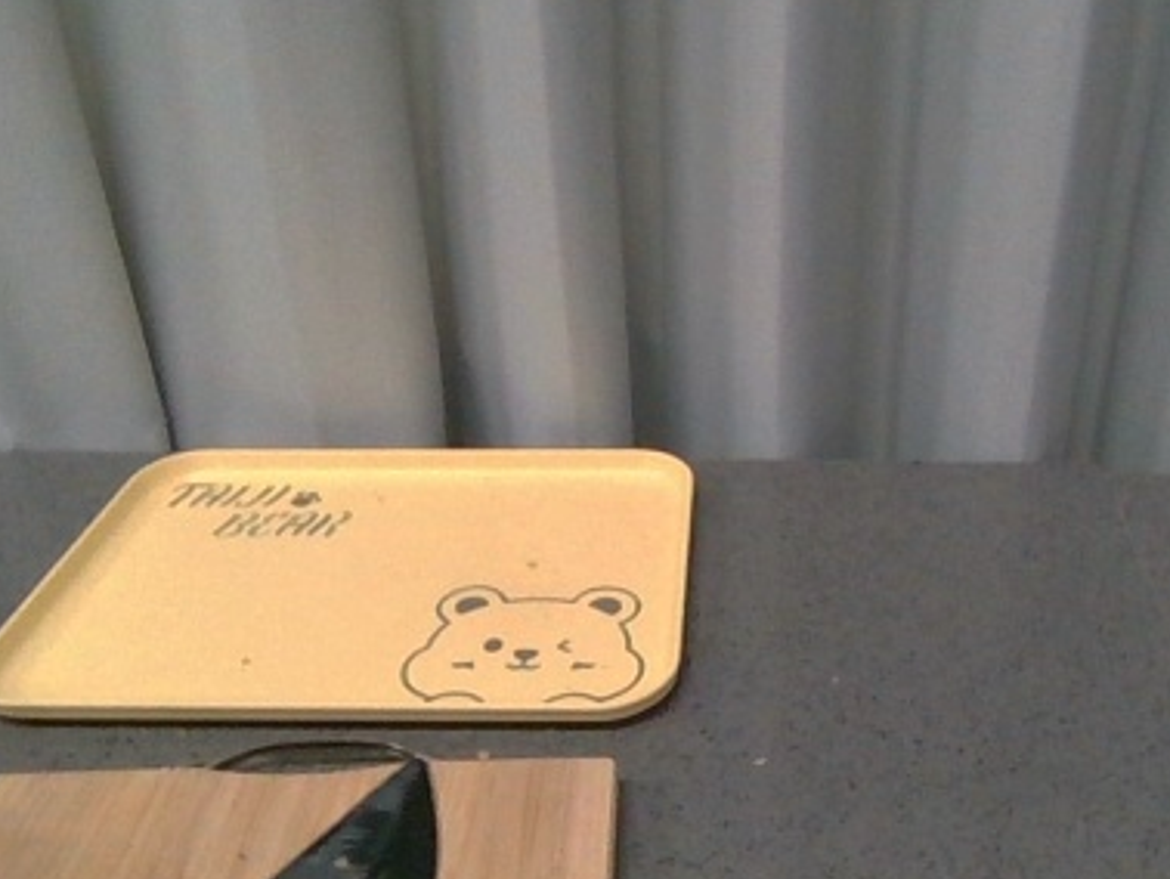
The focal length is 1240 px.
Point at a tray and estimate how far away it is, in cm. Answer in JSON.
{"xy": [295, 586], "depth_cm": 60.9}
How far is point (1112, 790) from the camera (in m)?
0.479
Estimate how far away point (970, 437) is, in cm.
73.0
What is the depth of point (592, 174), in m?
0.658
